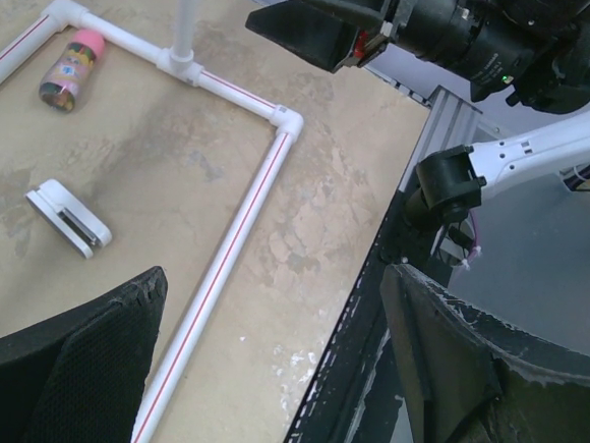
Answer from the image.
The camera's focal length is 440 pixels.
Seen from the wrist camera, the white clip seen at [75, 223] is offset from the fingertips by 258 millimeters to the left.
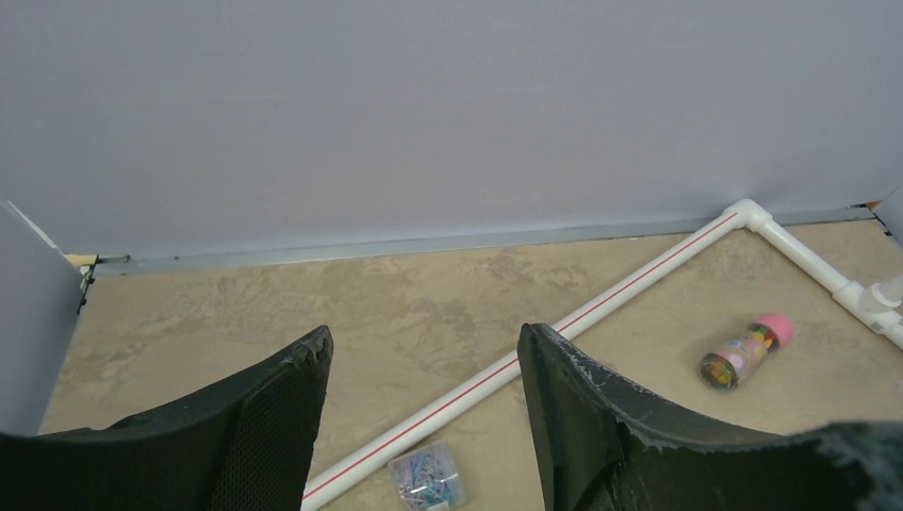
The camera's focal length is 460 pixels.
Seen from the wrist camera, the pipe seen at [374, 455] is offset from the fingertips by 72 millimeters to the left.
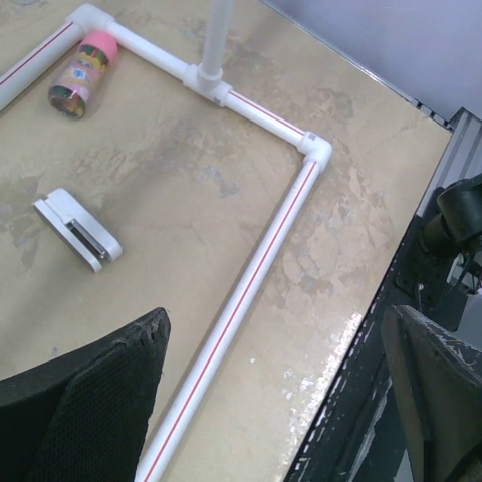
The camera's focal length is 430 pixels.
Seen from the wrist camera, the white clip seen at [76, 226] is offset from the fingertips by 250 millimeters to the left.
